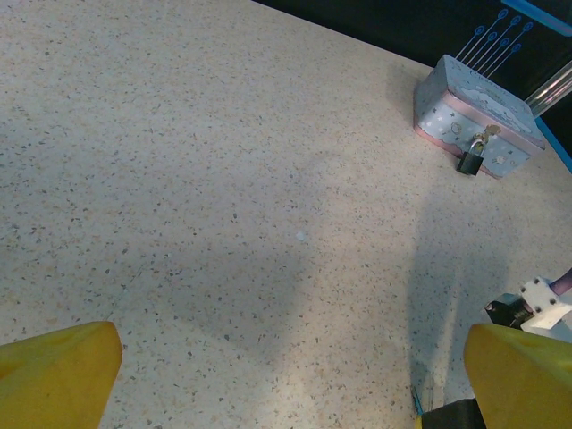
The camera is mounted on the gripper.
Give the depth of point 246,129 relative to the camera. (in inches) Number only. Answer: 14.8
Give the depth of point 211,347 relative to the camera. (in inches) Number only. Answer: 9.5
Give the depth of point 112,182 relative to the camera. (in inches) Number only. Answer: 10.9
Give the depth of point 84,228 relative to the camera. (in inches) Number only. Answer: 9.8
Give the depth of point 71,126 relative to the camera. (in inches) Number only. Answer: 11.4
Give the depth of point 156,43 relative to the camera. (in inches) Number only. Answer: 15.4
